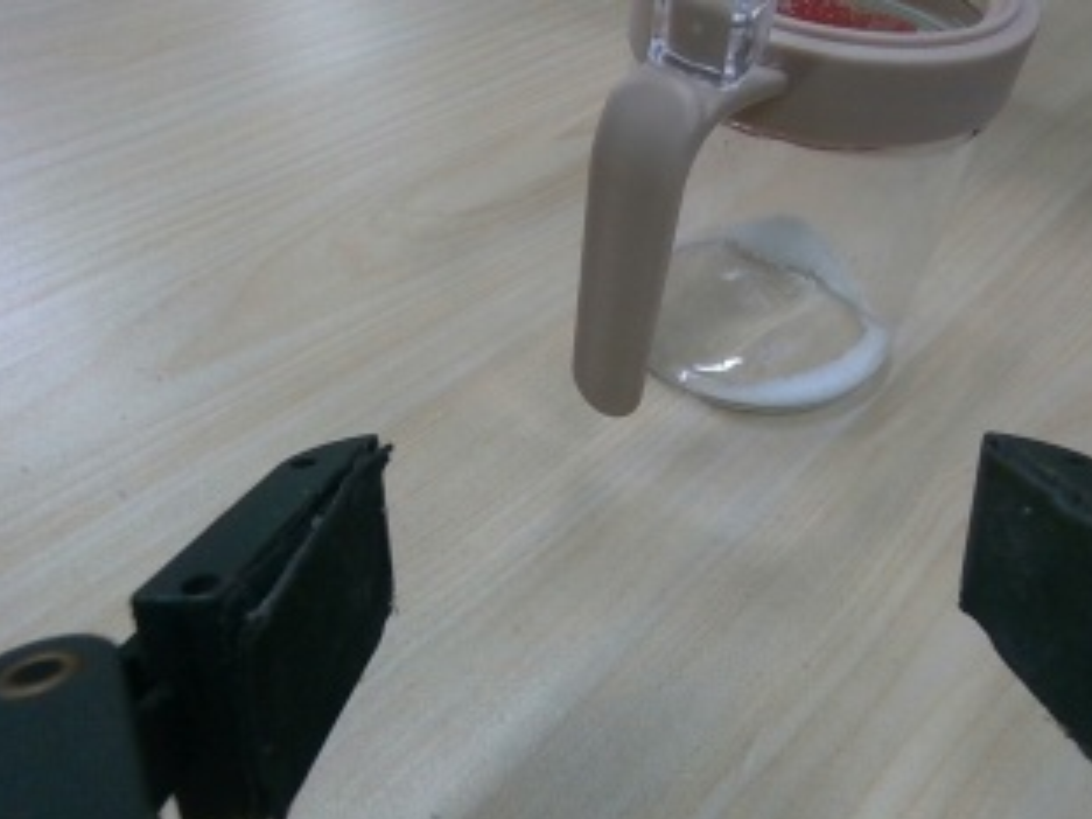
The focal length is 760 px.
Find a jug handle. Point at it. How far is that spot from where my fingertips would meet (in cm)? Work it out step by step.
Where the fingertips would meet: pixel (684, 470), depth ~ 11.4 cm
Jug handle: pixel (666, 110), depth ~ 12.4 cm
Forward = object depth - fingertip depth = 12.4 - 11.4 = 1.0 cm
Right of the fingertips ~ -0.2 cm
Down from the fingertips ~ -5.8 cm
Total distance = sqrt(forward**2 + right**2 + down**2) = sqrt(1.0**2 + (-0.2)**2 + (-5.8)**2) = 5.9 cm
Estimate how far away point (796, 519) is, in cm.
17.9
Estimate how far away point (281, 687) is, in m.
0.068
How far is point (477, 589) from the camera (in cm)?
16.2
